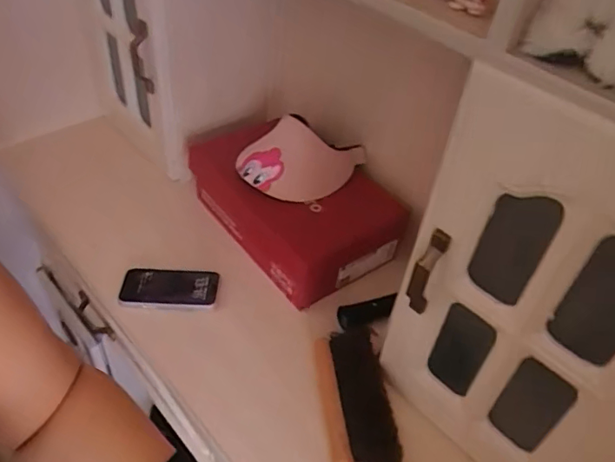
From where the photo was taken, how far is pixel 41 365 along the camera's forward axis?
0.353 meters

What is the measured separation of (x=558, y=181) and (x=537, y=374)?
0.221m

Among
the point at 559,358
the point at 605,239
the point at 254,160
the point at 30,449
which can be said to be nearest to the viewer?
the point at 30,449

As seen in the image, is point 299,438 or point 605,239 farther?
point 299,438

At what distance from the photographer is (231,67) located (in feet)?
2.406

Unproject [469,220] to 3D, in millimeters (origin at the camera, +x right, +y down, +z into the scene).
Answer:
(156, -10, 501)

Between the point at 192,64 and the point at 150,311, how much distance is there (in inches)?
14.51

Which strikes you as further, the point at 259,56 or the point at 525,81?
the point at 259,56

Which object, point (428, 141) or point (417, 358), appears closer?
point (417, 358)

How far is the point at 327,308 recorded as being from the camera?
2.726ft

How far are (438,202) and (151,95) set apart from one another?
0.579 metres

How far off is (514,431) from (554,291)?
20.7cm

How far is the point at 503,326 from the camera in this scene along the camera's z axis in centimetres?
53.1

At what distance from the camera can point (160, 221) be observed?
891 millimetres

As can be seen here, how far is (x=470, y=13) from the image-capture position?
1.576 ft

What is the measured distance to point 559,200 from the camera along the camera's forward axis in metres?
0.430

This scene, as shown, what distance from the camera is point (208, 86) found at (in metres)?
0.780

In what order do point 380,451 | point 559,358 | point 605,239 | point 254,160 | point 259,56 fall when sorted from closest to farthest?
1. point 605,239
2. point 559,358
3. point 380,451
4. point 259,56
5. point 254,160

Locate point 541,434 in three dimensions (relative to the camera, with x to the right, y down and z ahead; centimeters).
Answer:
(25.4, 22.1, 56.4)

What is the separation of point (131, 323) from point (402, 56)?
51.8 cm

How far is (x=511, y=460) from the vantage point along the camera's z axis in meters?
0.605

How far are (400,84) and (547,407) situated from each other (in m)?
0.406

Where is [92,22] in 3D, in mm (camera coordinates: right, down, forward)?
(-383, -372, 927)
